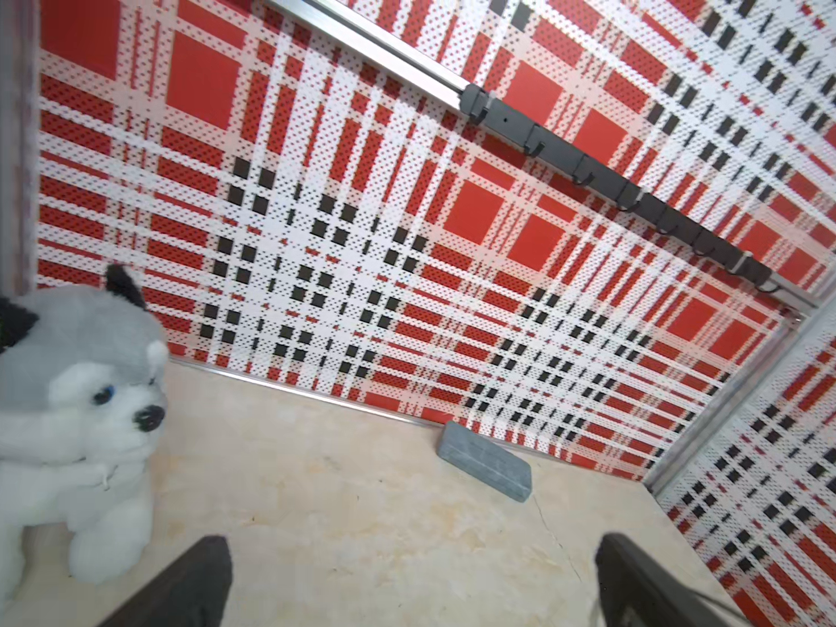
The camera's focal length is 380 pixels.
Q: What is the forward (approach-axis) distance from the jaw tips to the plush husky at <57, 359> (centimeters)? Use a full sentence.
A: Along the tool axis, the plush husky at <57, 359> sits beyond the tool tip by 13.4 centimeters.
Q: Estimate the left/right move needed to align the gripper with the plush husky at <57, 359>. Give it in centimeters. Use a full sentence.
A: The off-center distance of the plush husky at <57, 359> from the gripper centerline is 20.8 centimeters to the left.
